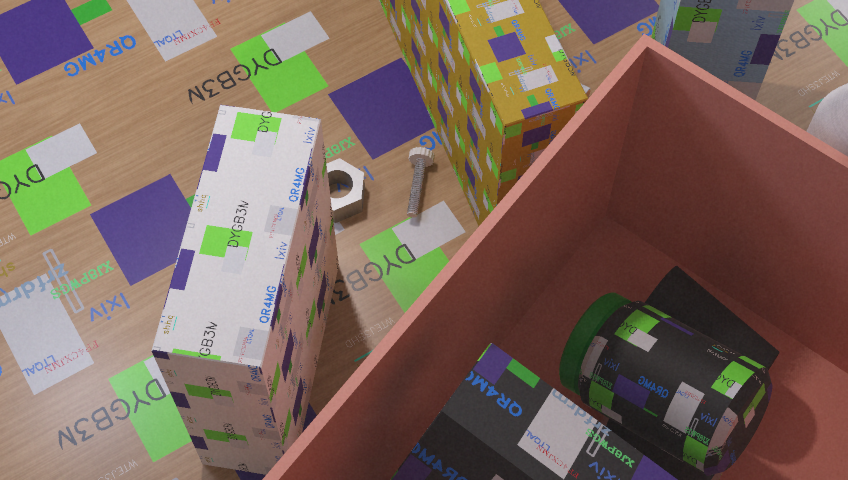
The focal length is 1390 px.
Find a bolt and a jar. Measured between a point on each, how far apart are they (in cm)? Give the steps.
Bolt: at (420, 164), depth ≈ 104.5 cm
Jar: at (666, 382), depth ≈ 84.6 cm
Difference in the image plane ≈ 20.8 cm
Depth difference = 104.5 - 84.6 = 19.9 cm
Total distance = √(difference in the image plane² + depth difference²) = √(20.8² + 19.9²) = 28.8 cm
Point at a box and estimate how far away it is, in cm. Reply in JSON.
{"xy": [251, 289], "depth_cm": 78.9}
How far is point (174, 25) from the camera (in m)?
1.119
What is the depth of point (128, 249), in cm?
102.7
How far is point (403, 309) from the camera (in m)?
1.005
